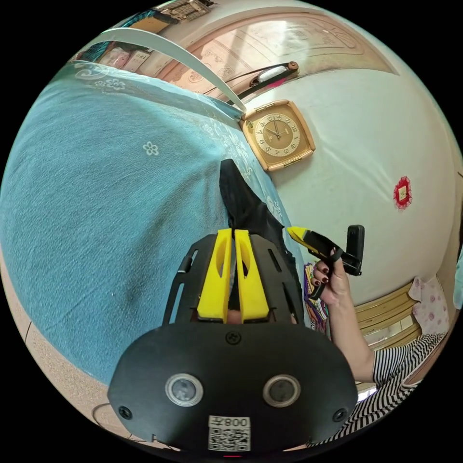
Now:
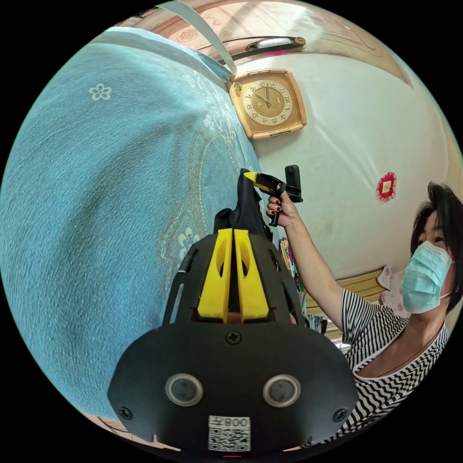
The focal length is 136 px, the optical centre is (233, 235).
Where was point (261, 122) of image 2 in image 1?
[274, 155]
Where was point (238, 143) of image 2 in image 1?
[255, 177]
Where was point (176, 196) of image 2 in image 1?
[208, 222]
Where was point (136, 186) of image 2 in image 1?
[184, 215]
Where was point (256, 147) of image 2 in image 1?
[273, 178]
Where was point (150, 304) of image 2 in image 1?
hidden
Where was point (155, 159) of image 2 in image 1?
[193, 198]
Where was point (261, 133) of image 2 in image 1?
[275, 164]
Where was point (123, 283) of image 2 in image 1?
[174, 271]
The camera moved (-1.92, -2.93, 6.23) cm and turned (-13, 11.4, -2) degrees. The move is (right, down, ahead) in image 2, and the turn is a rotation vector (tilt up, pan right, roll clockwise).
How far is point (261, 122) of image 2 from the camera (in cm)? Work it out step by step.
Match in image 1: (274, 155)
Lens distortion: too large to triangulate
Estimated depth ≈ 68.6 cm
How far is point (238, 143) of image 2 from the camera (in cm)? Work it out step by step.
Match in image 1: (255, 177)
Lens distortion: too large to triangulate
Estimated depth ≈ 51.0 cm
